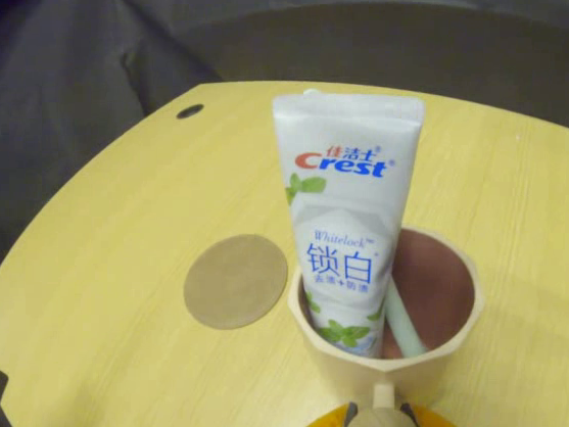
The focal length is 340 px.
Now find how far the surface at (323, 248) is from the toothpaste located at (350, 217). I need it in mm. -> ~17 millimeters
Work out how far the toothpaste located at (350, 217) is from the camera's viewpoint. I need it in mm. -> ~95 millimeters
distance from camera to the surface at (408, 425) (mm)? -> ~78 millimeters
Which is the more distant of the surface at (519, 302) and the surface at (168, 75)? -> The surface at (168, 75)
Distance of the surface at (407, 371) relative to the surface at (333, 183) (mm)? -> ~80 millimeters
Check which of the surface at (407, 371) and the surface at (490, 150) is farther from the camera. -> The surface at (490, 150)
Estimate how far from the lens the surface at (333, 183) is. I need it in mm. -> ~91 millimeters
